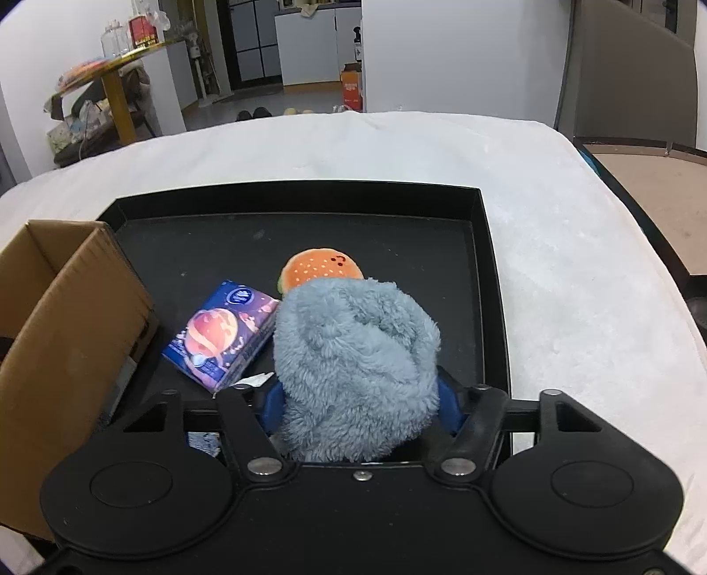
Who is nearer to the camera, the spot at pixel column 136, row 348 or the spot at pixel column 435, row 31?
spot at pixel column 136, row 348
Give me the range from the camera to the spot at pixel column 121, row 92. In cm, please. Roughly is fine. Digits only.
85
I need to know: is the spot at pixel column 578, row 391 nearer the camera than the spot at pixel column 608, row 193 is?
yes
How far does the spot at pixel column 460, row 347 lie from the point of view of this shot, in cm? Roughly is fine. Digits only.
21
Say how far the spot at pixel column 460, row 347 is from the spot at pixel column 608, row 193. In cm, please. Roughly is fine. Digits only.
32
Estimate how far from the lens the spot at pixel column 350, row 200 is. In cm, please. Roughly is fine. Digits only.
29
